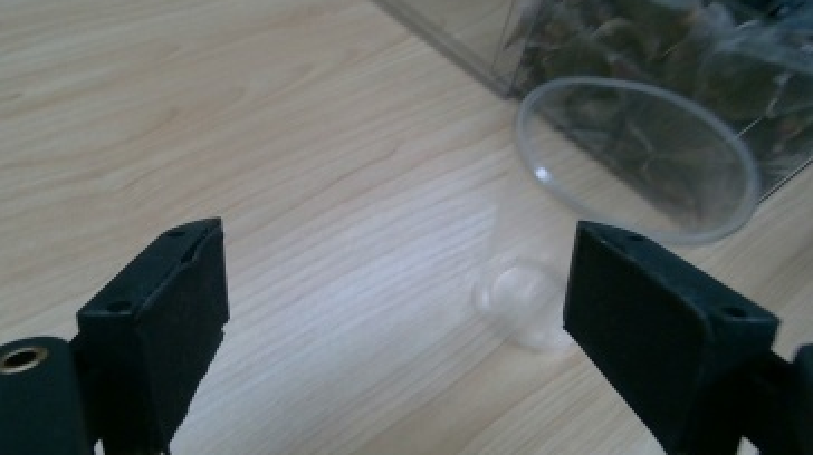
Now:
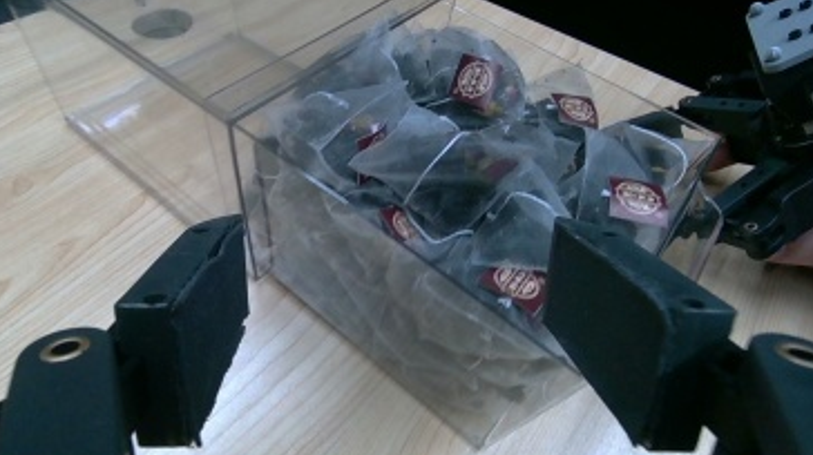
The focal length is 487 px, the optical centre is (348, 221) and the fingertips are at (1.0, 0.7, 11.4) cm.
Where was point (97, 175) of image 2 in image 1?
[372, 14]
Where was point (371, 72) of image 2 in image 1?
out of view
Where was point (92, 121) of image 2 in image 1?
out of view
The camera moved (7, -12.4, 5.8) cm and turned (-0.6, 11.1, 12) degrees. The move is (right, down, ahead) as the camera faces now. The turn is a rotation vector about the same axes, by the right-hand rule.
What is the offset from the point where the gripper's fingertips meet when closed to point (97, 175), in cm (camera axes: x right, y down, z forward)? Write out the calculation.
Match in image 1: (372, 14)
Lens distortion: small
Without the rotation = (372, 14) rotated by (0.6, -11.1, -12) degrees = (232, 14)
Parallax in y = 14 - 175 = -161 px
Pixels from centre = 14 - 221 = -207 px
Depth = (focal length * move down - pixels from centre * move ahead) / parallax = (487 * (-12.4) - (-207) * 5.8) / (-161) = (-6038.8 - (-1200.6)) / (-161) = -4838.2 / (-161) = 30.1 cm
Right of the camera: about -15.7 cm
Down from the camera: about -2.9 cm
From the fingertips = (right, down, depth) - fingertips = (-15.7, -2.9, 30.1) - (1.0, 0.7, 11.4) = (-16.7, -3.6, 18.7) cm
Would the fingertips close on that exact spot? no
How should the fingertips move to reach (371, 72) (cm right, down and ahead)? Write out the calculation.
Match in image 1: out of view, so can't triangulate
Depth: about 20.7 cm
Right of the camera = (x - centre x) * depth / focal length = (371 - 348) * 20.7 / 487 = 1.0 cm
Down from the camera = (y - centre y) * depth / focal length = (72 - 221) * 20.7 / 487 = -6.3 cm
From the fingertips = (right, down, depth) - fingertips = (1.0, -6.3, 20.7) - (1.0, 0.7, 11.4) = (0.0, -7.0, 9.3) cm
Would the fingertips close on that exact spot? no
